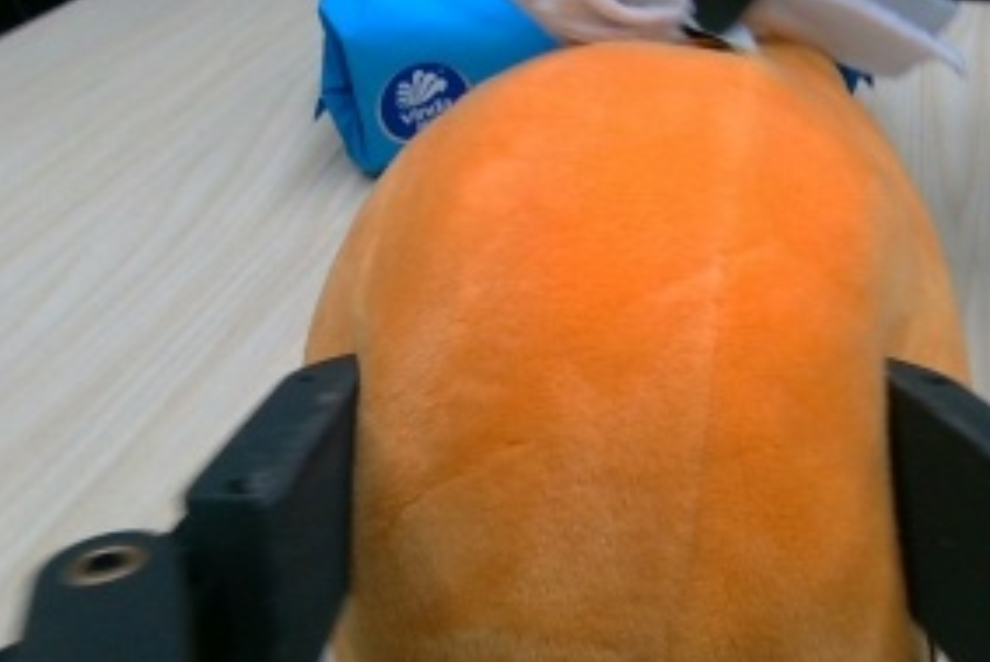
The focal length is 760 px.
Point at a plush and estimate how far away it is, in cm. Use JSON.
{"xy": [638, 278], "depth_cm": 7.7}
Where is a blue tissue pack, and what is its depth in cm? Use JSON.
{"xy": [425, 29], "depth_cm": 27.0}
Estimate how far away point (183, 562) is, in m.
0.063
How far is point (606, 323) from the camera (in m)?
0.076
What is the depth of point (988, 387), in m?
0.210
